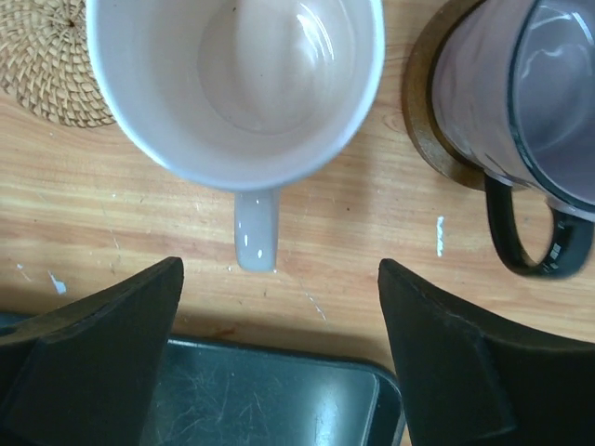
Prompt: How far is point (230, 331) from the pink cup at pixel (236, 84)? Roughly is fine.
Response: 16 centimetres

Prompt: Work out how far the pink cup at pixel (236, 84) is from the camera's viewpoint. Roughly is fine.
Response: 19 centimetres

Prompt: What's the distance from my viewpoint to point (138, 406)? Roughly is fine.
Response: 11 centimetres

Prompt: Of the two, point (575, 80) and point (230, 331), which is closest to the camera?
Response: point (575, 80)

Prompt: depth of point (291, 200)
Roughly is fine.
Response: 22 centimetres

Prompt: How far is point (436, 164) from where the picture was taken? Roughly is fine.
Response: 20 centimetres

Prompt: What depth does the camera see point (396, 167) at? Roughly is fine.
Response: 21 centimetres

Prompt: What is the true 3D distance from point (289, 42) to point (396, 167)? Roughly is fine.
Response: 9 centimetres

